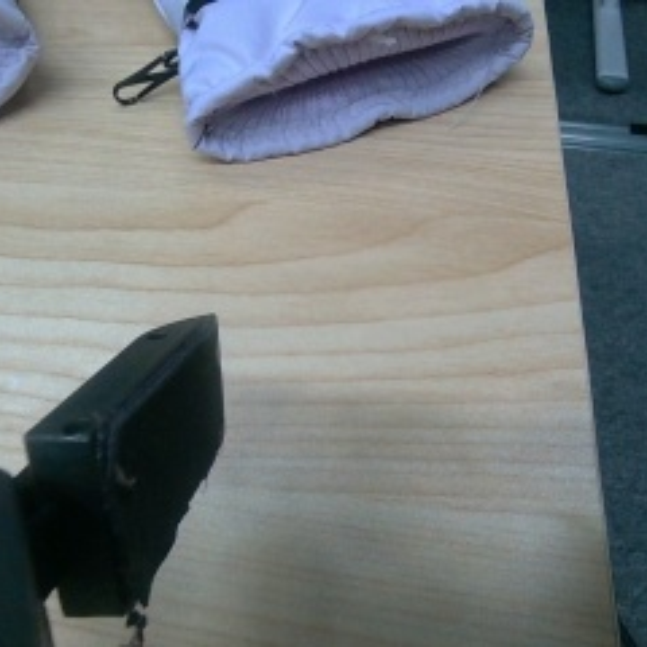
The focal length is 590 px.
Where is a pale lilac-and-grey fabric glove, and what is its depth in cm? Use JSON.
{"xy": [305, 71], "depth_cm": 17.0}
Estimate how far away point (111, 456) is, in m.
0.063
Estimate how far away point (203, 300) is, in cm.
14.9
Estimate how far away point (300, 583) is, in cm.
10.6
